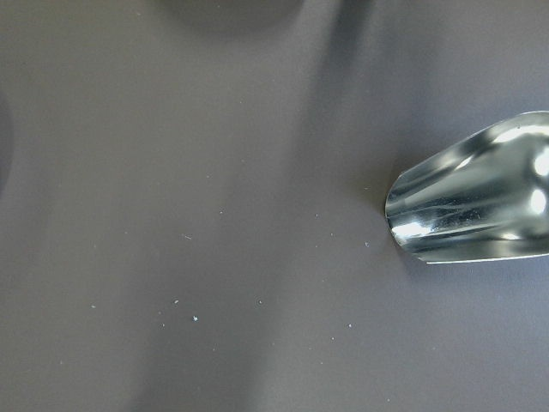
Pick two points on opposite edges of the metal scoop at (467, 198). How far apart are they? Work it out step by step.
Physical size ≈ 9.1 cm
Opposite edges: (465, 138), (471, 262)
Size in the image = sqrt((471 - 465)^2 + (262 - 138)^2) = 124 px
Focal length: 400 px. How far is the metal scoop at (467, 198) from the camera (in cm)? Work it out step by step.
Depth = focal length * physical size / size in the image = 400 * 9.1 / 124 = 29.4 cm
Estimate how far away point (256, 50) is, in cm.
32.3
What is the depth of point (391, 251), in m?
0.309
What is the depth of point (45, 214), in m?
0.316
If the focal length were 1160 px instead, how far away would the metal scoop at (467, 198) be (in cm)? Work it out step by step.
Depth = focal length * physical size / size in the image = 1160 * 9.1 / 124 = 85.1 cm
